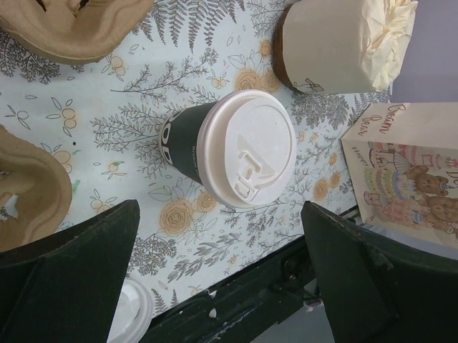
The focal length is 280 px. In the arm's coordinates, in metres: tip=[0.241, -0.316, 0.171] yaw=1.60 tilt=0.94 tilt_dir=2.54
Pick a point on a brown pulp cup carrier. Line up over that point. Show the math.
Brown pulp cup carrier: at (40, 25)
Where the gripper would land: (123, 172)
Offset right in the picture ~ -0.065 m
Offset up in the picture ~ 0.100 m
Picture right, in the arm's axes = (cos(yaw), sin(yaw)) = (cos(1.60), sin(1.60)) = (-0.029, 1.000)
Picture up, in the arm's axes = (-sin(yaw), cos(yaw)) = (-1.000, -0.029)
Move = offset right * picture right + offset up * picture up = -0.065 * (-0.029, 1.000) + 0.100 * (-1.000, -0.029) = (-0.098, -0.068) m
New position = tip + move = (0.241, -0.316) + (-0.098, -0.068) = (0.143, -0.384) m
Length of the move = sqrt((-0.098)**2 + (-0.068)**2) = 0.119 m
Lined up before the move (within 0.02 m)? 0.119 >= 0.02, so no
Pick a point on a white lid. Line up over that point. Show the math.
White lid: at (247, 136)
Where the gripper would land: (123, 172)
Offset right in the picture ~ 0.046 m
Offset up in the picture ~ 0.037 m
Picture right, in the arm's axes = (cos(yaw), sin(yaw)) = (cos(1.60), sin(1.60)) = (-0.029, 1.000)
Picture up, in the arm's axes = (-sin(yaw), cos(yaw)) = (-1.000, -0.029)
Move = offset right * picture right + offset up * picture up = 0.046 * (-0.029, 1.000) + 0.037 * (-1.000, -0.029) = (-0.038, 0.045) m
New position = tip + move = (0.241, -0.316) + (-0.038, 0.045) = (0.203, -0.271) m
Length of the move = sqrt((-0.038)**2 + 0.045**2) = 0.059 m
Lined up before the move (within 0.02 m)? 0.059 >= 0.02, so no
